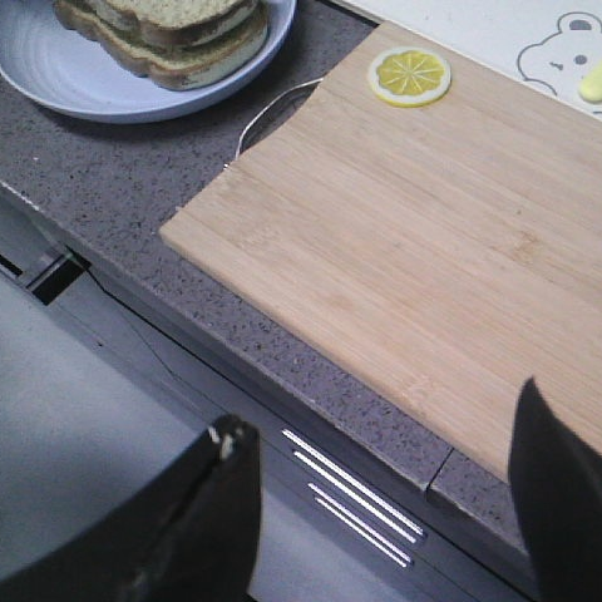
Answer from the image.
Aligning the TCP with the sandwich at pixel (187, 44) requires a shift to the left.
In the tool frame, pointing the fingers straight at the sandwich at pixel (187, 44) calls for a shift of 13 centimetres left and 8 centimetres up.
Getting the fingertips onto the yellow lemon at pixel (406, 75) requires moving 2 centimetres right, 6 centimetres up and 36 centimetres forward.
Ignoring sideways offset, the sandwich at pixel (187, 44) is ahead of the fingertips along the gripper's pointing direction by 36 centimetres.
